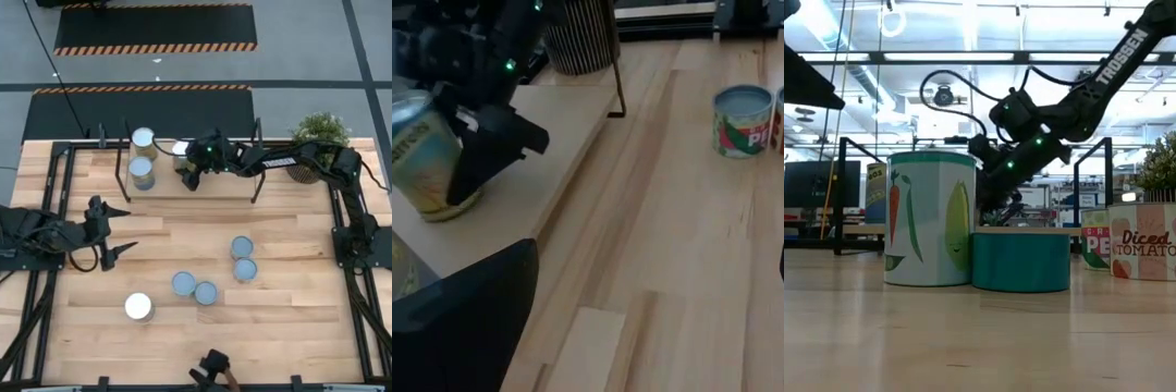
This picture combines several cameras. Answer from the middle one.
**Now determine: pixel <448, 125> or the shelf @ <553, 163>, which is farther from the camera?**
the shelf @ <553, 163>

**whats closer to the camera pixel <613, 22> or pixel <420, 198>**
pixel <420, 198>

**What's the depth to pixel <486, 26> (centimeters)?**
32.0 centimetres

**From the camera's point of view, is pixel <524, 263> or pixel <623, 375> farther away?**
pixel <623, 375>

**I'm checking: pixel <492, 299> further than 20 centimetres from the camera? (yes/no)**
no

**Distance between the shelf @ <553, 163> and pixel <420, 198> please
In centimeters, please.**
12.7 centimetres

